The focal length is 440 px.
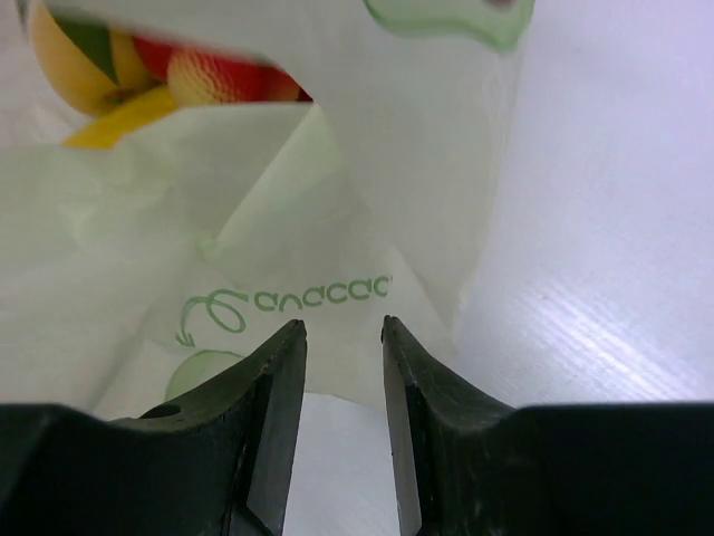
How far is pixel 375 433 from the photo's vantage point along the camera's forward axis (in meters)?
0.22

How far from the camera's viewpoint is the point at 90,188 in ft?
0.76

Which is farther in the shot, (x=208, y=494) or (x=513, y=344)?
(x=513, y=344)

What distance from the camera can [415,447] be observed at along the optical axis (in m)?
0.07

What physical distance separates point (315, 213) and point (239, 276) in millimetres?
50

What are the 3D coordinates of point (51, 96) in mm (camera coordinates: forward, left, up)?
(272, 192, 109)

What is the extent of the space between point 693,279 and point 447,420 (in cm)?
19.0

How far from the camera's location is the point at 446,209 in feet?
0.70

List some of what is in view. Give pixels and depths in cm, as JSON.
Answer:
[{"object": "plastic bag", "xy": [335, 212], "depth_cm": 21.7}]

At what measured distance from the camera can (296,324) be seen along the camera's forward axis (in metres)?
0.14

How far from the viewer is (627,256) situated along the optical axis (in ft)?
0.66

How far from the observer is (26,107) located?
0.28m

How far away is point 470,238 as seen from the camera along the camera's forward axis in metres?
0.21

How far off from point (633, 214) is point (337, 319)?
0.15 metres

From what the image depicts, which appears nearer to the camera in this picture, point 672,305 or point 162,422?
point 162,422

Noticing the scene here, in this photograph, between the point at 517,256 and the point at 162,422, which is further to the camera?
the point at 517,256

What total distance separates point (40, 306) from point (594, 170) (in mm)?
296

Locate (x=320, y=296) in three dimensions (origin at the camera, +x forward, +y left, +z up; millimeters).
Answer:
(221, 19, -12)
